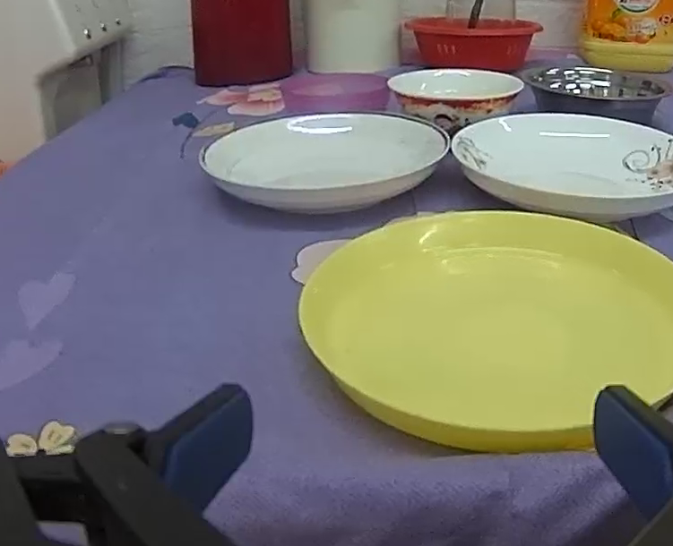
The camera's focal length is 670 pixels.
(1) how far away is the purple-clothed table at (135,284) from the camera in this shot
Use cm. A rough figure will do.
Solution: It's roughly 36 centimetres from the lens.
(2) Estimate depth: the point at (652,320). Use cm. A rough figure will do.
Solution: Depth: 28 centimetres.
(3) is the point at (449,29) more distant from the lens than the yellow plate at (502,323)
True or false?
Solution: true
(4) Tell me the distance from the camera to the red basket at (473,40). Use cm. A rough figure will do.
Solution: I'd say 78 centimetres.
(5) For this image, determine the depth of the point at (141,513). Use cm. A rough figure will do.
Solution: 8 centimetres or so.
